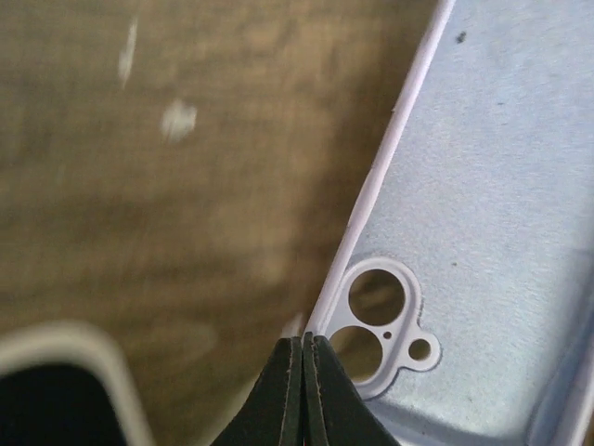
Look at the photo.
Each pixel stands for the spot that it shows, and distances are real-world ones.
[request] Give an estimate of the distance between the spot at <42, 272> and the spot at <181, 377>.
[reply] 4 cm or so.
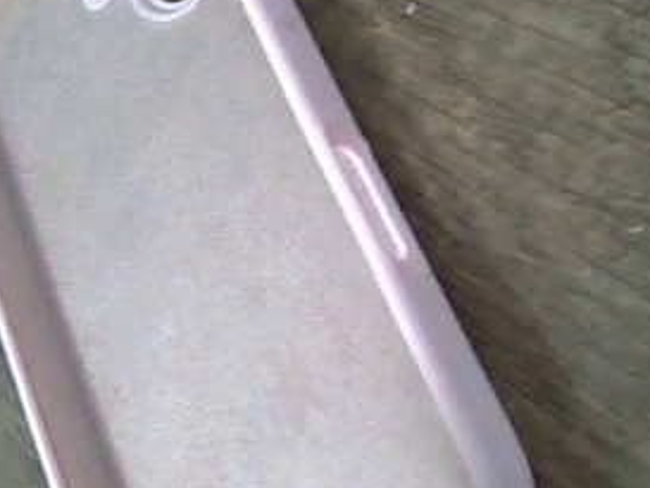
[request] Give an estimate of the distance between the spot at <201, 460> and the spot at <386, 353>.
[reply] 4 cm or so.
